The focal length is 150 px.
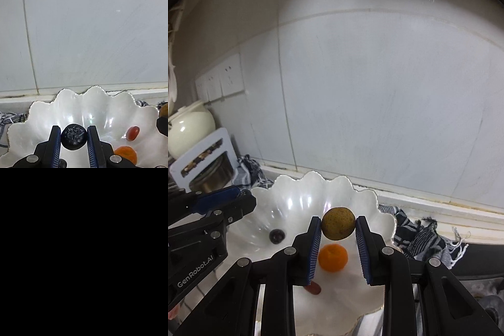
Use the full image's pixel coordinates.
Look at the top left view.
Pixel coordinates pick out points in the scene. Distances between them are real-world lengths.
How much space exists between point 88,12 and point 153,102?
10.39 inches

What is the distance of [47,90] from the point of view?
309 millimetres

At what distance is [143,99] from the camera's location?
34.5cm

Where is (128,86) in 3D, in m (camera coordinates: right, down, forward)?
(0.100, 0.004, 0.334)

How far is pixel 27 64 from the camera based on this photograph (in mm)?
264

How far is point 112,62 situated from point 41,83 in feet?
0.472

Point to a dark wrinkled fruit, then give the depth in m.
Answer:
[74,139], 0.114 m

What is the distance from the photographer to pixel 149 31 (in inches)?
10.07

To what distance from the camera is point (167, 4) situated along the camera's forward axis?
0.732 ft

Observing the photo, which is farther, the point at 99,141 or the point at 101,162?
the point at 99,141

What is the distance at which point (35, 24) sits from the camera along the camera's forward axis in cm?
22.2

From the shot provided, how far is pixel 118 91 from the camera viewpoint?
0.334 meters

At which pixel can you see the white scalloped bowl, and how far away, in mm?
(146, 119), 266 mm

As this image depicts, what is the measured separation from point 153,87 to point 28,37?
0.300 meters

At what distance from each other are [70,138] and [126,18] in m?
0.213

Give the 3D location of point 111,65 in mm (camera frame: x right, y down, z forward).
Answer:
(54, -37, 292)

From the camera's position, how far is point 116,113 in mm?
293

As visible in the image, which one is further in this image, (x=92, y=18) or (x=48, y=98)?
(x=48, y=98)

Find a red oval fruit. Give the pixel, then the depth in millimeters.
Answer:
(132,132), 268 millimeters

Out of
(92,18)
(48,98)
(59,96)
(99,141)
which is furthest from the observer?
(48,98)
